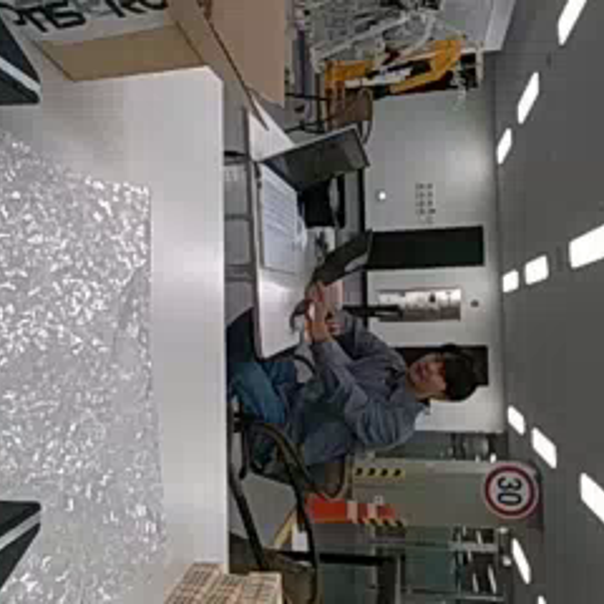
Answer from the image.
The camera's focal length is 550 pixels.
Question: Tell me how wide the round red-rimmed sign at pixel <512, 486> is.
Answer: 431mm or so.

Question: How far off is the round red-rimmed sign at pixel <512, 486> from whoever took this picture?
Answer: Depth: 4565mm.

